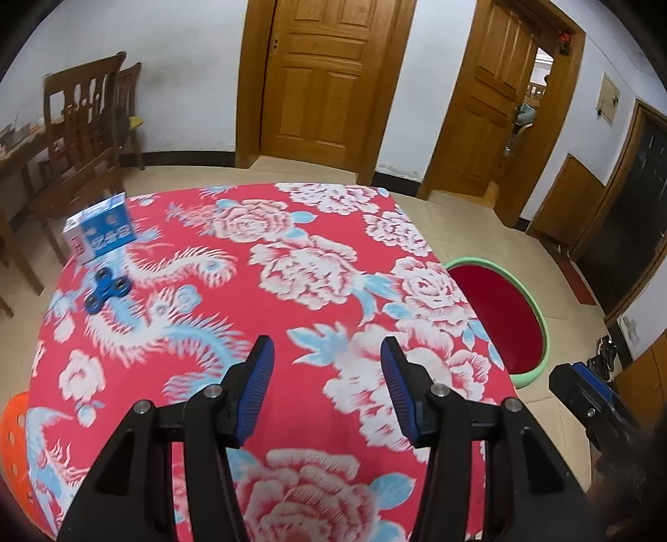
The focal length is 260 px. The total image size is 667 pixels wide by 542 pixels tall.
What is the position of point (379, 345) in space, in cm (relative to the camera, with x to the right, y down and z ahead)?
(4.8, 6.9, 24.5)

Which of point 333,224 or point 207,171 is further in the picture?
point 207,171

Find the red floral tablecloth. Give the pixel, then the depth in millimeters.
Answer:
(258,282), 276 millimeters

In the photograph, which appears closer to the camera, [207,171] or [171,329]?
[171,329]

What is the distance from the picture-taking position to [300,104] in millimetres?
1539

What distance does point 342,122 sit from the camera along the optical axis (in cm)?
160.0

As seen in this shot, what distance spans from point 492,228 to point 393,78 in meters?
1.322

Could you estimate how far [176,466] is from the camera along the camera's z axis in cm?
13.2

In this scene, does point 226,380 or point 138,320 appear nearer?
point 226,380

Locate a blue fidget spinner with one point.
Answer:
(106, 289)

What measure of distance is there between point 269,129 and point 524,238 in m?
2.307

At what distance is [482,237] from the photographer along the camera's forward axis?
1.564 meters

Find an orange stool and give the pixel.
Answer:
(12, 433)

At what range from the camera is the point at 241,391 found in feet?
0.255

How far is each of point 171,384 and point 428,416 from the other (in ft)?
0.694

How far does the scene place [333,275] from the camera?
30.2 cm

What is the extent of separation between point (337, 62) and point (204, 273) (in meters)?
1.764

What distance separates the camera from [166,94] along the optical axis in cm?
119.8

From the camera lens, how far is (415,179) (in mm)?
1661

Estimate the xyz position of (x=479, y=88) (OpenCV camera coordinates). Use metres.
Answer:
(1.106, -1.398, 1.279)
